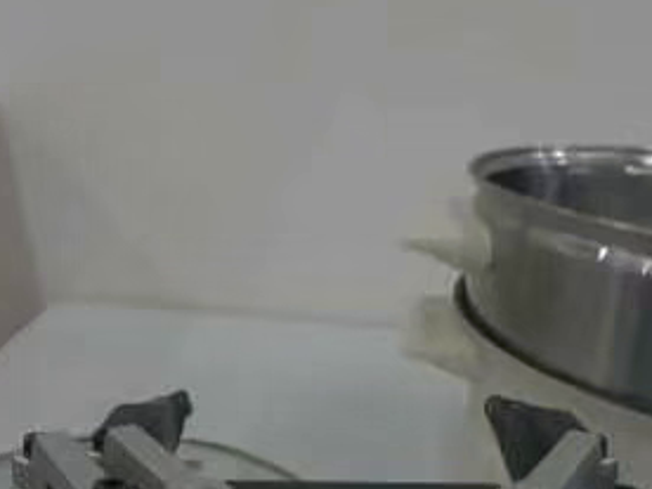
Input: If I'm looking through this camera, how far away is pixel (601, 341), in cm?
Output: 32.1 cm
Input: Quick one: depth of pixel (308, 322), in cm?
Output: 77.0 cm
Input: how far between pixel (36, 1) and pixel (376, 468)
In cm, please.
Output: 53.5 cm
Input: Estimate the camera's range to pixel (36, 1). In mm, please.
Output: 733 mm
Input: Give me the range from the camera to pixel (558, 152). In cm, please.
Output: 51.4 cm
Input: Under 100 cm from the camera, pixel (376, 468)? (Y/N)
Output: Y
